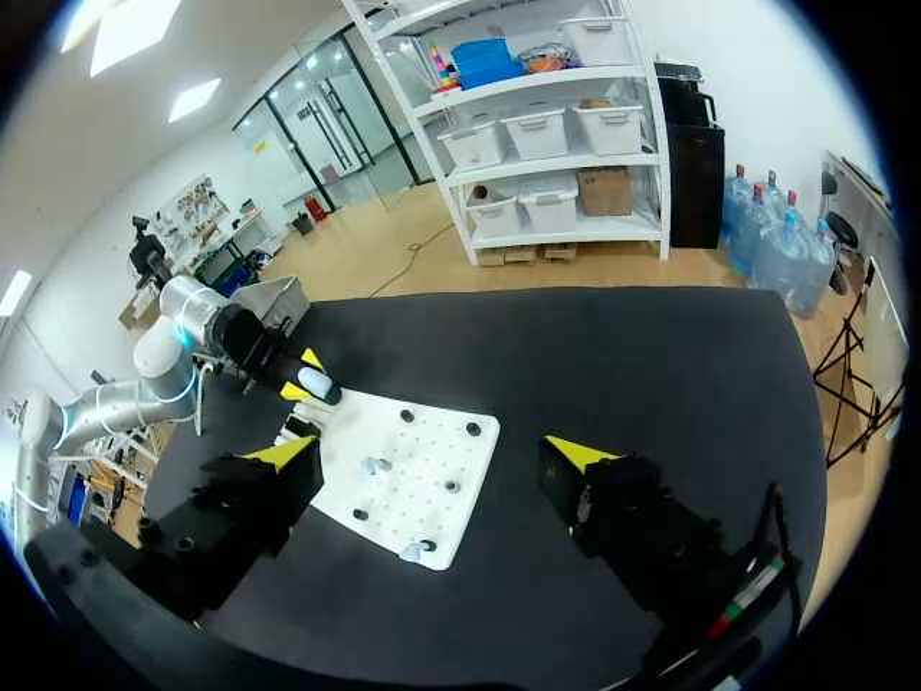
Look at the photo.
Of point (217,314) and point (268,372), point (217,314) is higher.
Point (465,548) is 0 mm above the table.
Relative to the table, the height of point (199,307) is 199 mm.
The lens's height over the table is 271 mm.
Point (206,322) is 183 mm above the table.
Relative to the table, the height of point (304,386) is 54 mm.
